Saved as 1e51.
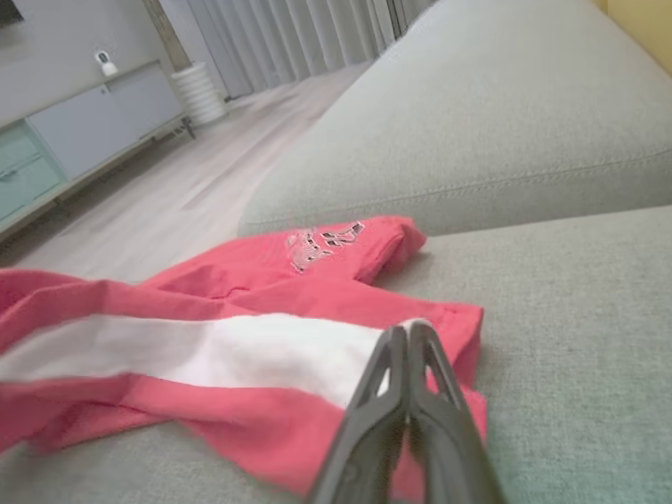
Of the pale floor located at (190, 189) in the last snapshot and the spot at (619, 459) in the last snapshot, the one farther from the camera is the pale floor located at (190, 189) in the last snapshot.
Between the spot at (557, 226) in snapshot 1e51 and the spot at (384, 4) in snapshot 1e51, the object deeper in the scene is the spot at (384, 4) in snapshot 1e51.
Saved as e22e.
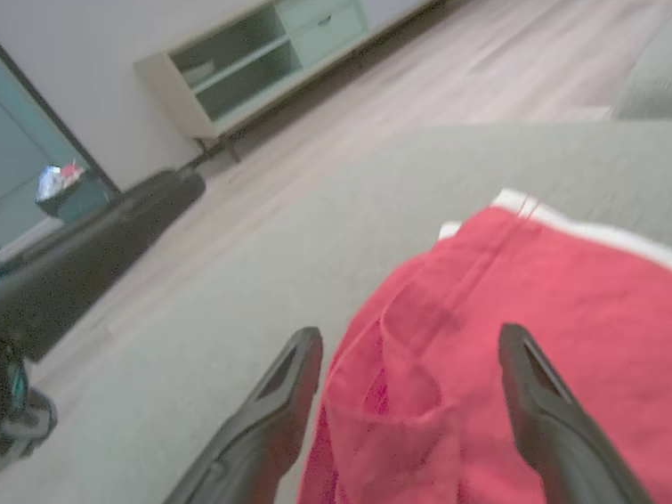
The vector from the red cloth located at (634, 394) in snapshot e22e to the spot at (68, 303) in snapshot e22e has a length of 19 cm.
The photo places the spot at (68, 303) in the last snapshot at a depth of 17 cm.
